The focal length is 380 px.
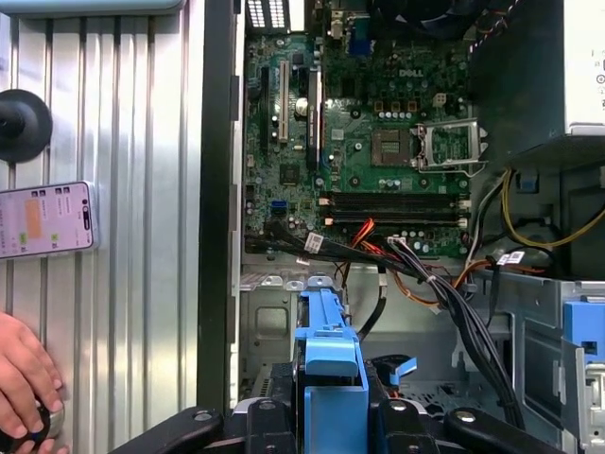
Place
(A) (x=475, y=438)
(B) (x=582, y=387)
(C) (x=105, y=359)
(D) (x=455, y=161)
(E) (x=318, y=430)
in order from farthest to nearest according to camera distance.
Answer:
(C) (x=105, y=359) > (D) (x=455, y=161) > (B) (x=582, y=387) > (E) (x=318, y=430) > (A) (x=475, y=438)

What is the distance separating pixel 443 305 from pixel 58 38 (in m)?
0.52

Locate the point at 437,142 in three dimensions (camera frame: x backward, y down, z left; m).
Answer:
(-0.410, -0.097, -0.149)

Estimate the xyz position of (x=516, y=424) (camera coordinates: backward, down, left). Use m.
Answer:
(-0.278, 0.145, -0.162)

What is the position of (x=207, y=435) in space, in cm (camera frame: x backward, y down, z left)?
(-9.9, 5.4, 2.5)

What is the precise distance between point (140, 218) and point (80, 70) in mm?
186

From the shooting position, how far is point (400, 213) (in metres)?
0.40

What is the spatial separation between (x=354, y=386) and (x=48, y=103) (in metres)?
0.48

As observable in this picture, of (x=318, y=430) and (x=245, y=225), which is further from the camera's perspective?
(x=245, y=225)

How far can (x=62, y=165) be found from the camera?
1.398 ft

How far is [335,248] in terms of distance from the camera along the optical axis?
0.33 metres

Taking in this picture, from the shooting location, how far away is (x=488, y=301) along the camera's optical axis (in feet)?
1.16

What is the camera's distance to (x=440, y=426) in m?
0.11

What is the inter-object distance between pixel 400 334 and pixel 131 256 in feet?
1.03

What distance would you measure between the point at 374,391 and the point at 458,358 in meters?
0.27

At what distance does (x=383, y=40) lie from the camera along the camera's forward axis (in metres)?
0.38

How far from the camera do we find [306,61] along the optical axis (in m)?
0.41

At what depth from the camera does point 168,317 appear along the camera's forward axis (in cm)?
42.1

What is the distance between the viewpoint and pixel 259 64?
0.41 metres

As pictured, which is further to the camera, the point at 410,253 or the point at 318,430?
the point at 410,253

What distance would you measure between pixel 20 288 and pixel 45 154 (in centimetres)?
15.7

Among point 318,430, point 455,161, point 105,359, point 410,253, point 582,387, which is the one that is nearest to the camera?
point 318,430

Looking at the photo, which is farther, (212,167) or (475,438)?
(212,167)
